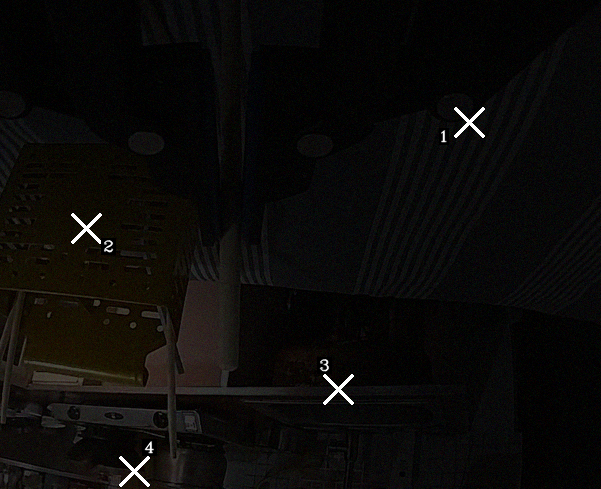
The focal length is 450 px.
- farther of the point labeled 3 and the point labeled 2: the point labeled 3
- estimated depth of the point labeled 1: 0.280 m
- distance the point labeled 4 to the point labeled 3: 0.956 m
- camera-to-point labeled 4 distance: 1.421 m
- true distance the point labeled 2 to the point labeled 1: 0.269 m
